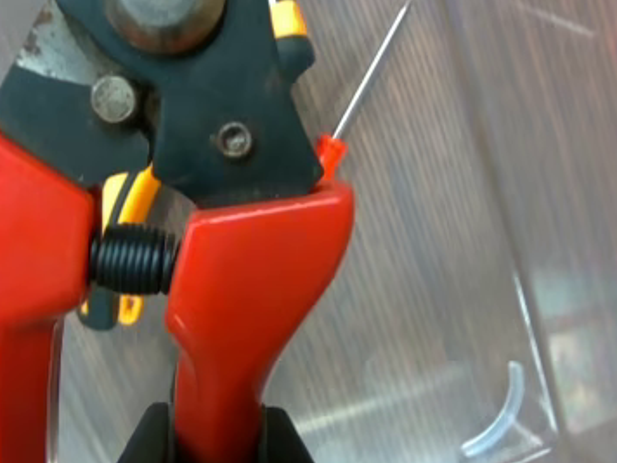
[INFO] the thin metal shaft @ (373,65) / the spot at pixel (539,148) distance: 6 centimetres
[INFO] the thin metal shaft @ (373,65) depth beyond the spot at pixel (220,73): 12 centimetres
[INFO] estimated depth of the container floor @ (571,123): 20 centimetres
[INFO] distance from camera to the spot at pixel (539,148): 20 centimetres
